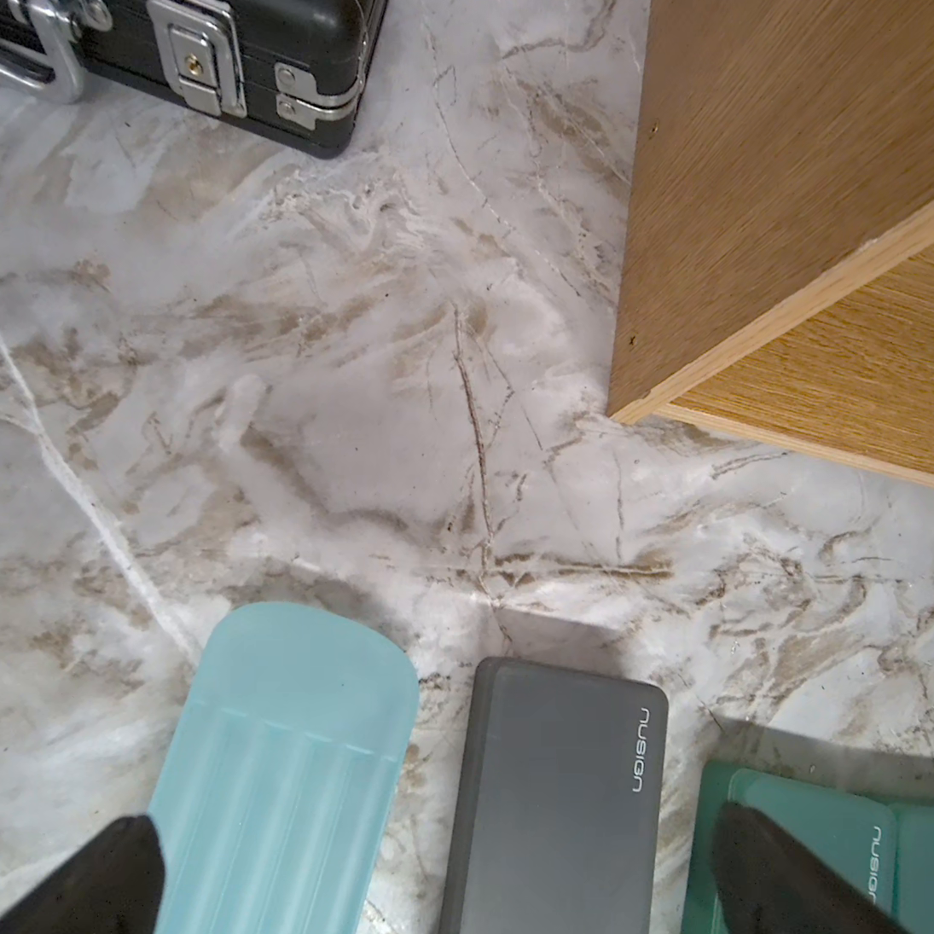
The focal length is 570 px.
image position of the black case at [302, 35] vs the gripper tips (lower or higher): higher
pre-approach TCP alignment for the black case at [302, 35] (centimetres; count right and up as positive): [-4.4, +13.4]
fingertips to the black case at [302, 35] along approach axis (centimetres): 16.9
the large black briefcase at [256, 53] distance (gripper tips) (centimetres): 22.9
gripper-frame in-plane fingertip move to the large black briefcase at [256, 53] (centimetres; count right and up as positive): [-6.1, +13.1]
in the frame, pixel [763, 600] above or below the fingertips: above
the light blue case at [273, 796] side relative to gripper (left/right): left
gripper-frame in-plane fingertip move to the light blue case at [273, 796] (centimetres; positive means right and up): [-5.4, -7.3]
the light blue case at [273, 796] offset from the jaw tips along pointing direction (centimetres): 6.7
